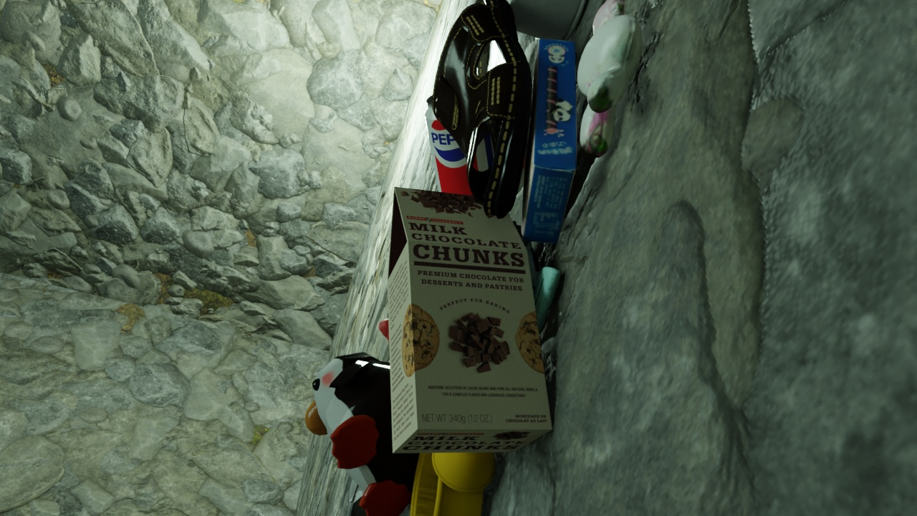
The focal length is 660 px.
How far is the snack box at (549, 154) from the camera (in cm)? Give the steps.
Edge pixels: (562, 40), (544, 243)
True size ≈ 16.7 cm
Size in pixels = √((562 - 544)² + (243 - 40)²) = 204 px
Depth = focal length × true size / size in pixels = 660 × 16.7 / 204 = 54.0 cm
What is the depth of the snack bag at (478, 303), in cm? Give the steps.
Edge pixels: (462, 196), (472, 452)
True size ≈ 19.6 cm
Size in pixels = √((472 - 462)² + (452 - 196)²) = 256 px
Depth = focal length × true size / size in pixels = 660 × 19.6 / 256 = 50.5 cm
